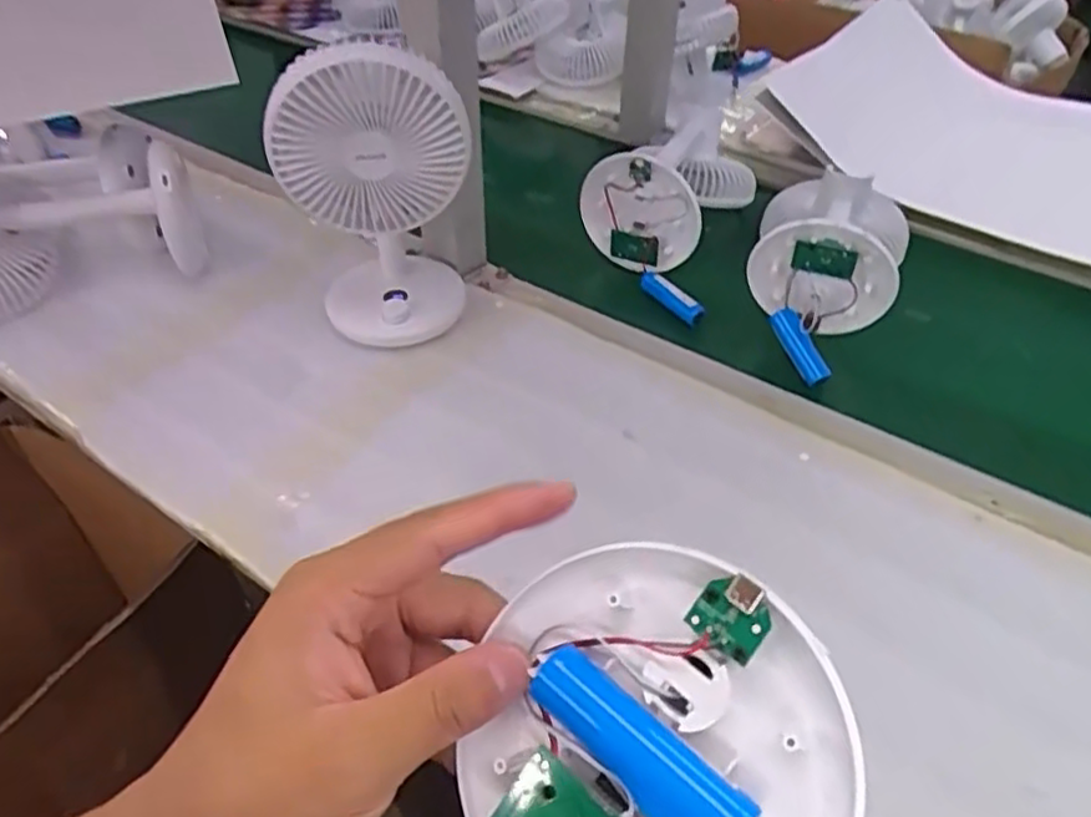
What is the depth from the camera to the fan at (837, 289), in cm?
65.8
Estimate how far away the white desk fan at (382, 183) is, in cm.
57.6
